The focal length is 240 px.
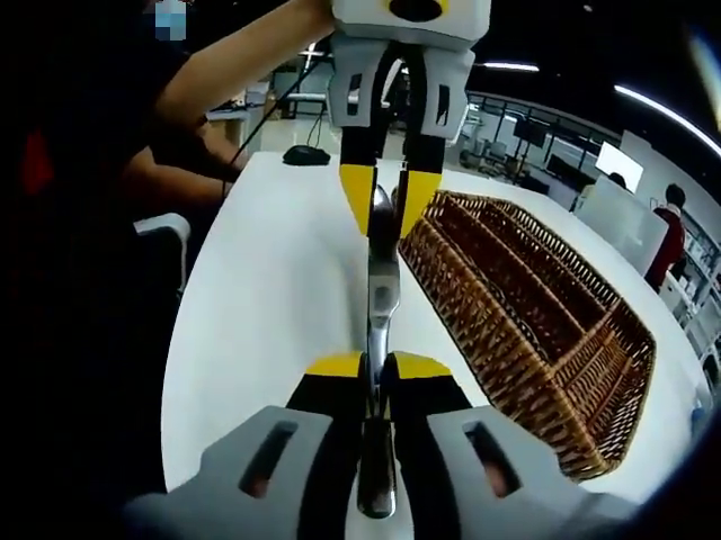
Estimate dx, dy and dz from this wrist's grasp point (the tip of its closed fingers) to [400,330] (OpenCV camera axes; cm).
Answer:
(0.9, 0.4, 4.4)

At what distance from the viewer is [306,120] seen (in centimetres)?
397.9

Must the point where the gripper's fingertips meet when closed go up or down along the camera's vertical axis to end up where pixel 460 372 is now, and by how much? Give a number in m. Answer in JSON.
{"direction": "down", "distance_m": 0.031}

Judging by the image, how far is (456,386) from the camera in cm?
7.1

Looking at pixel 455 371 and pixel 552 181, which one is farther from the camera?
pixel 552 181

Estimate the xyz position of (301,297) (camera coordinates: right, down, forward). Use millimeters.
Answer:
(-56, 36, 179)

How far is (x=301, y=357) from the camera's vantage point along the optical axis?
13.8 centimetres

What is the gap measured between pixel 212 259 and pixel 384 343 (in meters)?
0.17

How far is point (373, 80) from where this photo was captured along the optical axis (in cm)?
11.0

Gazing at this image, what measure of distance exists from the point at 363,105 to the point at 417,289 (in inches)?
6.27

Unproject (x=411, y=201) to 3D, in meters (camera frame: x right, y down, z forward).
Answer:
(0.023, -0.030, 0.140)

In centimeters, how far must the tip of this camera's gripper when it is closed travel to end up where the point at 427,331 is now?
5.8

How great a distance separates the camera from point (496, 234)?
12.77 inches

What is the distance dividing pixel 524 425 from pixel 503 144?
18.451 feet

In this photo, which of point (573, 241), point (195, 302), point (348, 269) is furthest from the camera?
point (573, 241)

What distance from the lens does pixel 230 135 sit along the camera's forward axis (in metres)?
1.47

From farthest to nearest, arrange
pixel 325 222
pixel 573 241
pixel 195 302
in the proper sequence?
pixel 573 241
pixel 325 222
pixel 195 302

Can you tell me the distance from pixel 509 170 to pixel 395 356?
5138mm

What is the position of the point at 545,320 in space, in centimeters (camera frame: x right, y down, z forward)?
(15.5, 6.1, 16.7)

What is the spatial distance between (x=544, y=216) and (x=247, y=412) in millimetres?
752

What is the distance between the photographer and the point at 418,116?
0.405ft

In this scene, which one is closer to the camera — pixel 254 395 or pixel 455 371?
pixel 254 395

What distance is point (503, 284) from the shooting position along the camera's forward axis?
8.63 inches

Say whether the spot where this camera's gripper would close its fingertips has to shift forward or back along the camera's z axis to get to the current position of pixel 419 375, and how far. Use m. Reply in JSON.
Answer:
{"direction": "back", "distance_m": 0.046}

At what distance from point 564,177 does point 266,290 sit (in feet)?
16.29

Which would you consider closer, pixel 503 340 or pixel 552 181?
pixel 503 340

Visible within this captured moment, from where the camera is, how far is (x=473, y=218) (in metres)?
0.26
